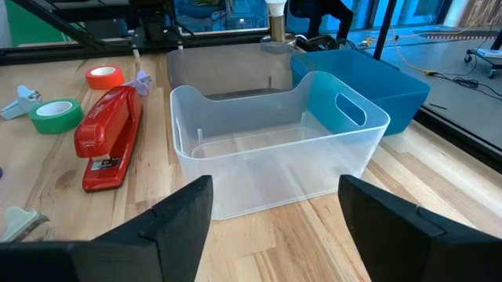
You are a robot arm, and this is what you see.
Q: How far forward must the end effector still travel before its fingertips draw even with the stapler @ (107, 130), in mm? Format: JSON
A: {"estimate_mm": 160}
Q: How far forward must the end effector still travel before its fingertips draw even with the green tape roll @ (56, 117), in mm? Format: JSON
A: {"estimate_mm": 238}
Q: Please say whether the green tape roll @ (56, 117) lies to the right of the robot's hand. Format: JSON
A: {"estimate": false}
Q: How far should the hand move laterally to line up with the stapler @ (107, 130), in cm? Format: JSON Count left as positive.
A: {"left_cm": 17.1}
